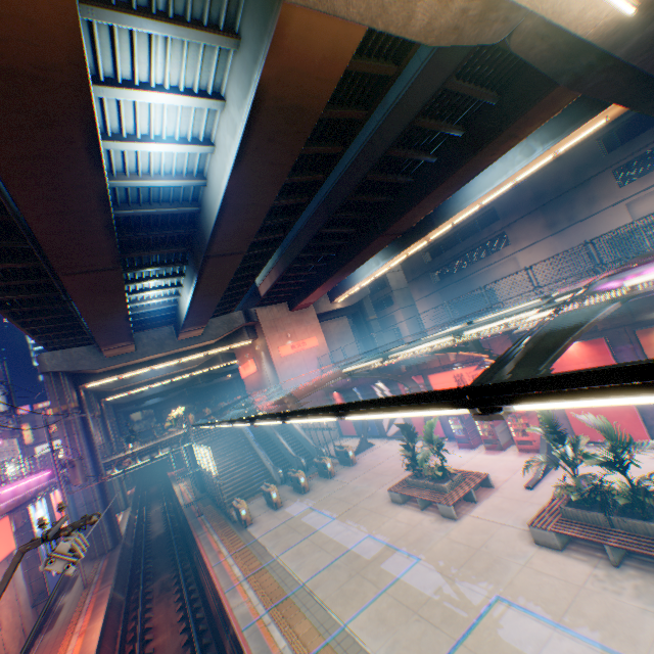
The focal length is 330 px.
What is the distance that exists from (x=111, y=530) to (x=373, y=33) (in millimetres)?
33014

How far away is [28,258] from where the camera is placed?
1344cm

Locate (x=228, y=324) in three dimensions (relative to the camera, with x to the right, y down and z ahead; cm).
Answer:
(-952, -25, 3158)

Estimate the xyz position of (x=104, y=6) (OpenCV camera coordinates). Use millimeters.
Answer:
(-4291, -6184, 6312)

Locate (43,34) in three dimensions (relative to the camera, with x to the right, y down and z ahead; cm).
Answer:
(-467, -482, 538)

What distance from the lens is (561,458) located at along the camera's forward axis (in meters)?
9.88

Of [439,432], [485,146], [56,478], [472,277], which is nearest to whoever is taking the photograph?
[485,146]

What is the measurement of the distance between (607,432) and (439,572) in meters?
6.41

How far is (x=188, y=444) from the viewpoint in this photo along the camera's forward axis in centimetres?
2961

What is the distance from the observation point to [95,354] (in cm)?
2603

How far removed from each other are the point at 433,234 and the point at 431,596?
2217 centimetres

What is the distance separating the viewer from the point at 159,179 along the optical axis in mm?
11445

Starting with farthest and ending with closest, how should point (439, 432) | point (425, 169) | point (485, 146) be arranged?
point (439, 432) → point (425, 169) → point (485, 146)

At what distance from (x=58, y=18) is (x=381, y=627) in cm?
1486

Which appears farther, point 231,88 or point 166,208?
point 166,208

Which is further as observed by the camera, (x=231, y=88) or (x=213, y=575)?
(x=213, y=575)

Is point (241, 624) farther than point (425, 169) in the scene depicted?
No

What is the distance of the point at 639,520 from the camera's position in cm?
823

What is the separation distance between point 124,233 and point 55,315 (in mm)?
9628

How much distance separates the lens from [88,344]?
26750 mm

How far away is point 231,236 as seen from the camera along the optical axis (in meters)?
14.2

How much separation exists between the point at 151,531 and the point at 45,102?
3314cm

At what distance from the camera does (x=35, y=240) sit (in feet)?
35.8
